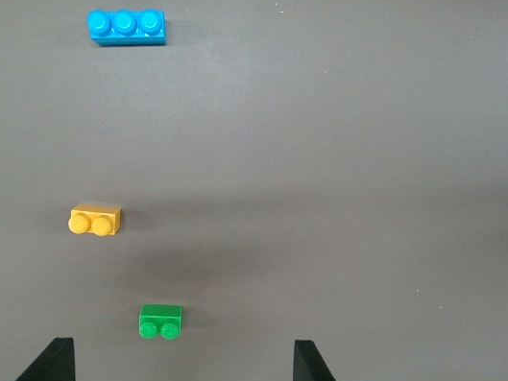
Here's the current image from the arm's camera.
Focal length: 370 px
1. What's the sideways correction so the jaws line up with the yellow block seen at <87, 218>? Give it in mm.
It's 160 mm left.
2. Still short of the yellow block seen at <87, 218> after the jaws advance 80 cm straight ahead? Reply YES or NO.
NO
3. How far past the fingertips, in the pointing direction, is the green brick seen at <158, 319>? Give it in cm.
Approximately 39 cm.
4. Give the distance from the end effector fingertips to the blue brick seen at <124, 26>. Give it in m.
Around 0.42 m to the blue brick seen at <124, 26>.
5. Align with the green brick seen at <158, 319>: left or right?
Left, as far as I can tell.
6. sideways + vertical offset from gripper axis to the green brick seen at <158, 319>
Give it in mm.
The in-plane displacement from the gripper axis to the green brick seen at <158, 319> amounts to 67 mm left and 140 mm down.
